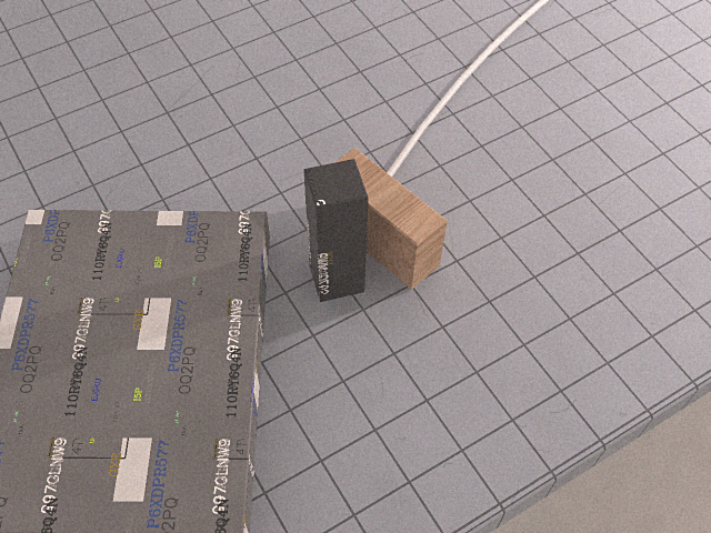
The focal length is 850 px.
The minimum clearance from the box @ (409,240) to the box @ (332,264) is 0.3 inches.
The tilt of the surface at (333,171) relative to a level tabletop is 0°.
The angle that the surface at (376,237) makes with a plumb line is 0°.
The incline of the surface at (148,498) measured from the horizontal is 0°.
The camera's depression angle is 57°.
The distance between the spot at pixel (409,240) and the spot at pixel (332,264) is 1.7 inches.
